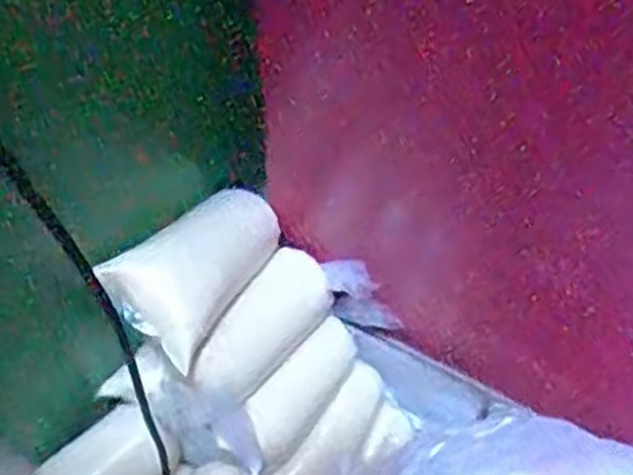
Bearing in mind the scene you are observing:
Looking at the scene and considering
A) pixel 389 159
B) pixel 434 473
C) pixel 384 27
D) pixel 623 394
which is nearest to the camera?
pixel 434 473

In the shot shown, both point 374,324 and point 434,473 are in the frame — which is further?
point 374,324

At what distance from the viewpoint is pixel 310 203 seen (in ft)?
2.038

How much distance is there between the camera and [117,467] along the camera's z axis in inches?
22.85

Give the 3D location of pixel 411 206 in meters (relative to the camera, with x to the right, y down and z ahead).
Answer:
(0.072, -0.023, 0.626)

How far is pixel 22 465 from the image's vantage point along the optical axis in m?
0.580

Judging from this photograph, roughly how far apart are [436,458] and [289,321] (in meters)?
0.172

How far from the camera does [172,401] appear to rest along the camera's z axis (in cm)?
56.2

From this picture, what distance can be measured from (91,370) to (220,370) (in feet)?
0.323

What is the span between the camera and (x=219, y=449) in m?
0.581

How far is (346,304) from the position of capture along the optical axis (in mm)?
642

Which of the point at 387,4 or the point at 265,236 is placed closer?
the point at 387,4

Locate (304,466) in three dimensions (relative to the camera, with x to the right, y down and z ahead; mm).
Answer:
(-9, 178, 643)

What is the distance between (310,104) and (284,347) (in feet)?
0.593

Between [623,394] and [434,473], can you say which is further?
[623,394]

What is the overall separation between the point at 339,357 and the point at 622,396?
23.4 centimetres

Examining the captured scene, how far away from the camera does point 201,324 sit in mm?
547

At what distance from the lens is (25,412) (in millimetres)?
571

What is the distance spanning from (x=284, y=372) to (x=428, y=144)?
0.199 meters

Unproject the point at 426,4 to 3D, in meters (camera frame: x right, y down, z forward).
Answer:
(0.069, -0.147, 0.520)

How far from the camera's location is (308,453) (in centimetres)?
64.5

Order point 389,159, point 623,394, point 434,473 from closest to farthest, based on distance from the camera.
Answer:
point 434,473
point 389,159
point 623,394

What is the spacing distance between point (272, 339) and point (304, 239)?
8.4 centimetres
